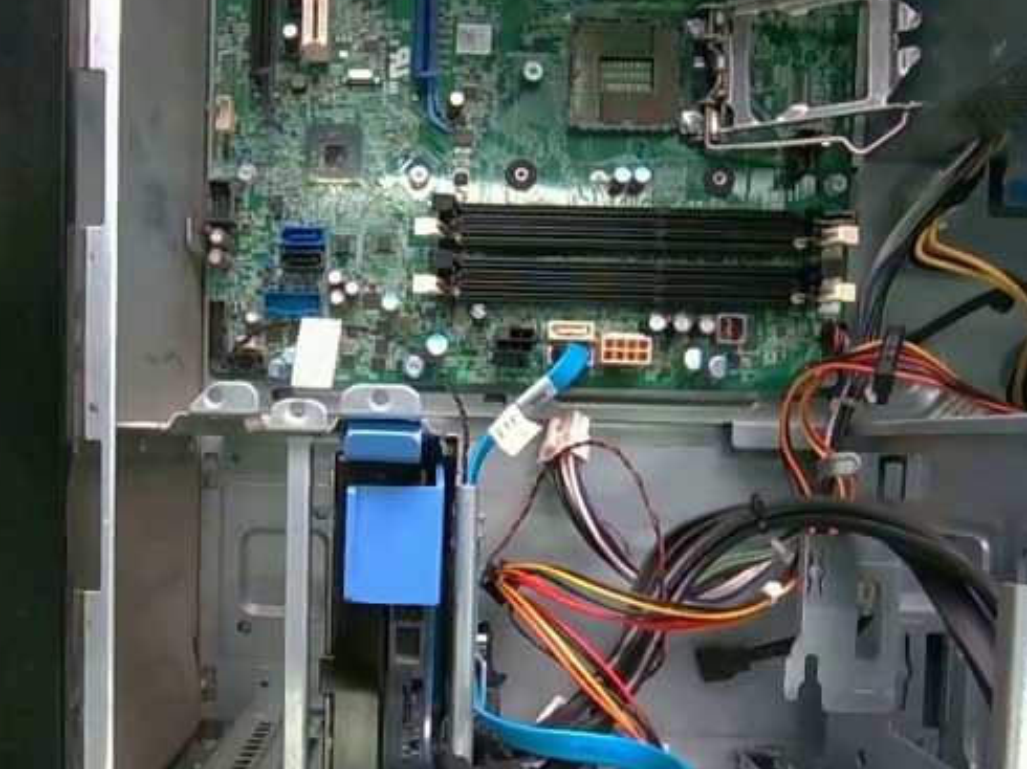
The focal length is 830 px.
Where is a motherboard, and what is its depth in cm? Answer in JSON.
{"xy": [470, 170], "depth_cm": 31.3}
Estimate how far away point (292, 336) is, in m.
0.318
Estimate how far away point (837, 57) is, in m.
0.303
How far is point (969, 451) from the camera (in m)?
0.237
